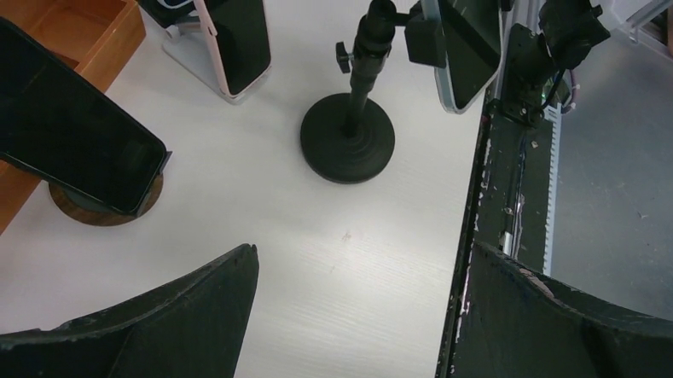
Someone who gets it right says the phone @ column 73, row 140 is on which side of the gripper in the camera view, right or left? left
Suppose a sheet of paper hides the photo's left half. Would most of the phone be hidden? yes
